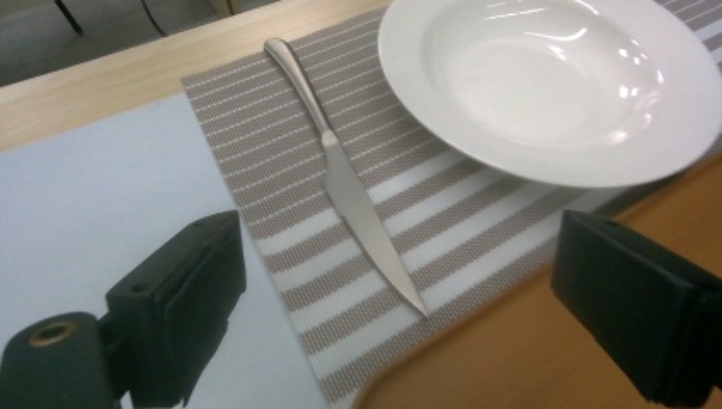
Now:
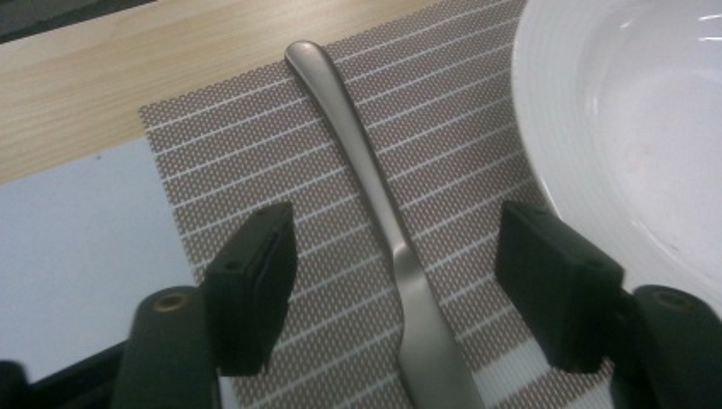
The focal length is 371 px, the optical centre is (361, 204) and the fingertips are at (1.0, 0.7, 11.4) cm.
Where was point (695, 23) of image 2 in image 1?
[486, 9]
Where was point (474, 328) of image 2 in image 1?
[368, 169]
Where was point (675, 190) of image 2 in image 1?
[488, 98]
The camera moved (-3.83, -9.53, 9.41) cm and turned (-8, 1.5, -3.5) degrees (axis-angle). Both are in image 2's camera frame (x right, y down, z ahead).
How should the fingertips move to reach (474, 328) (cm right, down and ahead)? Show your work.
Match in image 1: (368, 169)
Lens distortion: small
Without the rotation = (368, 169) rotated by (8, -1.5, 3.5) degrees = (362, 116)
Disparity in y = 116 - 328 = -212 px
Pixels from centre = 116 - 204 = -88 px
Depth = (focal length * move down - pixels from centre * move ahead) / disparity = (371 * (-9.53) - (-88) * 9.41) / (-212) = (-3535.63 - (-828.08)) / (-212) = -2707.55 / (-212) = 12.8 cm
Right of the camera = (x - centre x) * depth / focal length = (474 - 361) * 12.8 / 371 = 3.9 cm
Down from the camera = (y - centre y) * depth / focal length = (328 - 204) * 12.8 / 371 = 4.3 cm
Offset = (right, down, depth) - fingertips = (3.9, 4.3, 12.8) - (1.0, 0.7, 11.4) = (2.9, 3.6, 1.4) cm
Is that point where the fingertips would close? no
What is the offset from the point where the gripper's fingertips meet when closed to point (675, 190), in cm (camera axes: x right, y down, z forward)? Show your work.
Match in image 1: (488, 98)
Lens distortion: small
Without the rotation = (488, 98) rotated by (8, -1.5, 3.5) degrees = (491, 49)
Disparity in x = 491 - 675 = -184 px
Pixels from centre = 491 - 361 = 130 px
Depth = (focal length * move right - pixels from centre * move ahead) / disparity = (371 * (-3.83) - 130 * 9.41) / (-184) = (-1420.93 - 1223.3) / (-184) = -2644.23 / (-184) = 14.4 cm
Right of the camera = (x - centre x) * depth / focal length = (675 - 361) * 14.4 / 371 = 12.2 cm
Down from the camera = (y - centre y) * depth / focal length = (190 - 204) * 14.4 / 371 = -0.5 cm
Offset = (right, down, depth) - fingertips = (12.2, -0.5, 14.4) - (1.0, 0.7, 11.4) = (11.2, -1.2, 3.0) cm
Is that point where the fingertips would close? no
